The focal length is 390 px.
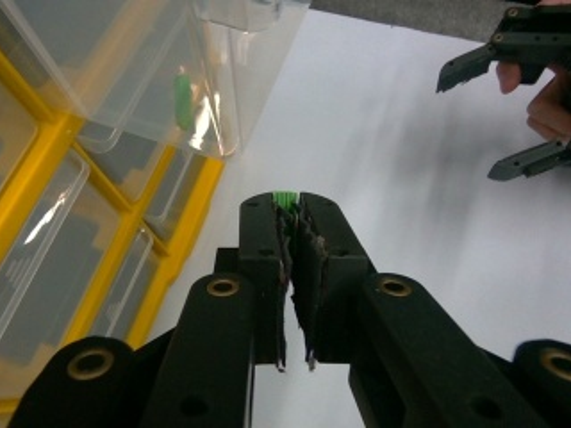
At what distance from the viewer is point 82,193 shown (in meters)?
0.191

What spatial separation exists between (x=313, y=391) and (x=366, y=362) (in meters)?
0.269

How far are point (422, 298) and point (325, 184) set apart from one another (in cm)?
32.2

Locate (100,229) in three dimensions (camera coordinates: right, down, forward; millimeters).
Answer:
(-110, 9, 220)

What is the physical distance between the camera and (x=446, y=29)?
1305 mm

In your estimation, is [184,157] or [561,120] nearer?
[184,157]

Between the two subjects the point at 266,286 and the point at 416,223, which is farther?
the point at 416,223

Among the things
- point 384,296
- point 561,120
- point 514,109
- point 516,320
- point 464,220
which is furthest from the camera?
point 514,109

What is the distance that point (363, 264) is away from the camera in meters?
0.081

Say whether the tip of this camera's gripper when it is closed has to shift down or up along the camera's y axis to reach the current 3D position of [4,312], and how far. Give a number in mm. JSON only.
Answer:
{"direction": "down", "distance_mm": 33}

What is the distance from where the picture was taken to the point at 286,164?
1.307ft

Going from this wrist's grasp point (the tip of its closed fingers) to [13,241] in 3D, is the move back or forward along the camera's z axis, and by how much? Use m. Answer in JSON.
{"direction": "forward", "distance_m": 0.033}

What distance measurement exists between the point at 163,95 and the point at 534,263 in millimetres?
369

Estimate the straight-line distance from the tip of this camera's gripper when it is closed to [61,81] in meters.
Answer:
0.098

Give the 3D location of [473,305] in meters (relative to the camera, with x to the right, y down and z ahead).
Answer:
(0.162, 0.080, 0.351)

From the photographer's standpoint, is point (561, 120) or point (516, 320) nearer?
point (561, 120)

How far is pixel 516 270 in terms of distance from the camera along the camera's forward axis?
14.36 inches

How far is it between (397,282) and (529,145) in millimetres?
415

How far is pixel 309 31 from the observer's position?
0.468 m

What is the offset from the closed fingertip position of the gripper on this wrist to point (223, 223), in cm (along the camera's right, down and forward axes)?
(-5.9, 0.2, 25.7)

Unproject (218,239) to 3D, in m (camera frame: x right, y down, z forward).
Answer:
(-0.064, 0.025, 0.364)

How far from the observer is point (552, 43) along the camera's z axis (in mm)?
279

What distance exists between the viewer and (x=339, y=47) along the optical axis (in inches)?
18.11

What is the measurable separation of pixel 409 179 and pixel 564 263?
0.497 feet

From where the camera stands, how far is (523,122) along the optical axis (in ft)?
1.397

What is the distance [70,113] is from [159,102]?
5.5 centimetres

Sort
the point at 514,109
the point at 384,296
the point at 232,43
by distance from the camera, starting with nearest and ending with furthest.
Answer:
the point at 384,296
the point at 232,43
the point at 514,109
